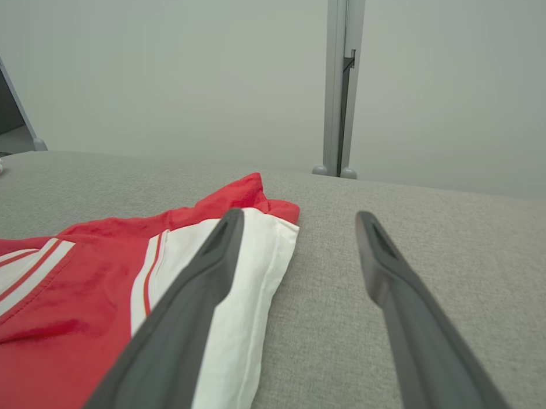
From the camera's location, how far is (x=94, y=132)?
884 mm

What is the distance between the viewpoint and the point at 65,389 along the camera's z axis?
16.0cm

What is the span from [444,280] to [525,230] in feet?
0.45

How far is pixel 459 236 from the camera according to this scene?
260 millimetres

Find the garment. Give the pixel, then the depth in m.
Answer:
(77, 287), 0.204 m

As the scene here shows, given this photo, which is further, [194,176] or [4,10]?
[4,10]

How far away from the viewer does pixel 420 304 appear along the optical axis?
0.07 metres

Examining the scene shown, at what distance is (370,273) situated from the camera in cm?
8.6

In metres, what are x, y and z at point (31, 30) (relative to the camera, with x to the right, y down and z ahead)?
(-0.629, -0.454, 0.764)

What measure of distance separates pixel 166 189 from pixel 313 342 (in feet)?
0.90

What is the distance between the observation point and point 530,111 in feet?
1.55

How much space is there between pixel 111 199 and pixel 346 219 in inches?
10.87

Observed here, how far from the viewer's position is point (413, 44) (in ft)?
1.61

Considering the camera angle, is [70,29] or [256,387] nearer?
[256,387]

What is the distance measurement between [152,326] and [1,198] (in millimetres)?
452

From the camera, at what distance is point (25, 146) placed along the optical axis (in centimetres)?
159.4

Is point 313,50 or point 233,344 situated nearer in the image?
point 233,344

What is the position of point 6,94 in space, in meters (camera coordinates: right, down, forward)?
(-1.599, -0.658, 1.783)
